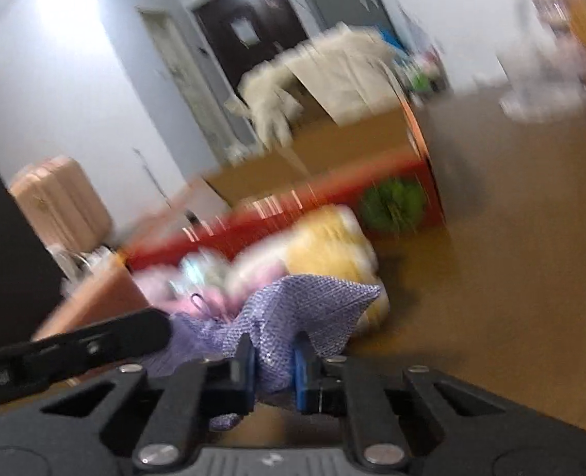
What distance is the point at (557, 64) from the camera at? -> 14.8 inches
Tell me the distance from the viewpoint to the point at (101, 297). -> 10.5 inches
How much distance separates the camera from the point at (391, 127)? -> 19.2 inches
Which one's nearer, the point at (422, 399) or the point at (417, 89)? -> the point at (422, 399)
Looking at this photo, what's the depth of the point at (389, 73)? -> 42.7 inches
